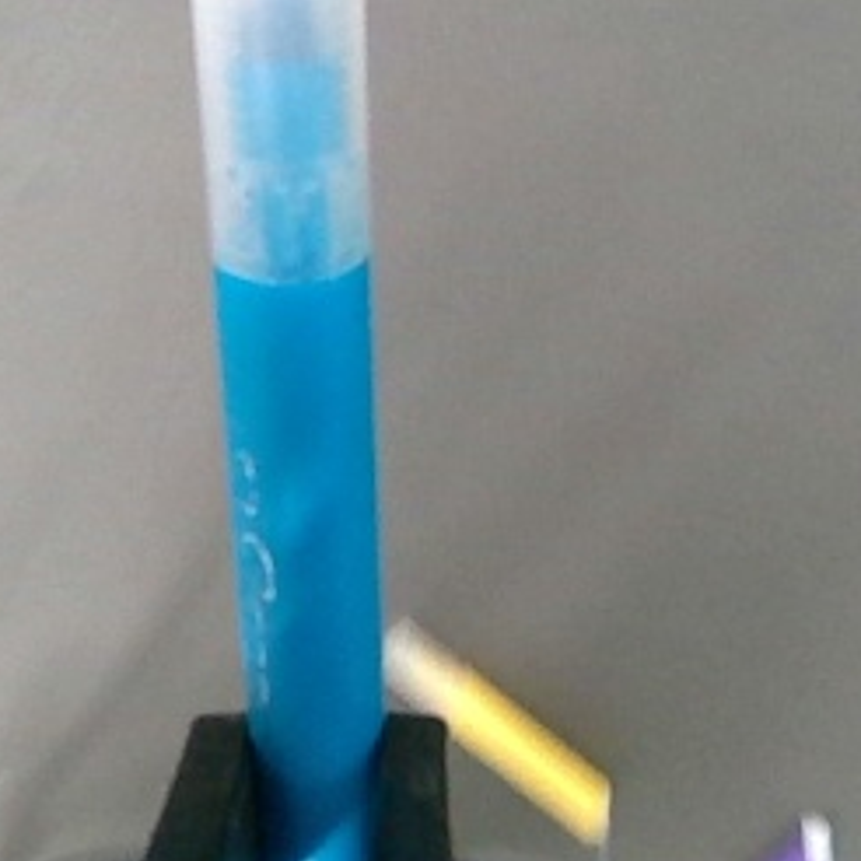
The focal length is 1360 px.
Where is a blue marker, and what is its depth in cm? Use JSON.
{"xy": [292, 547], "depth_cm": 13.6}
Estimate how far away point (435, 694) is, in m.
0.549
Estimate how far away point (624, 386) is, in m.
0.473
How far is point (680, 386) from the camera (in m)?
0.472
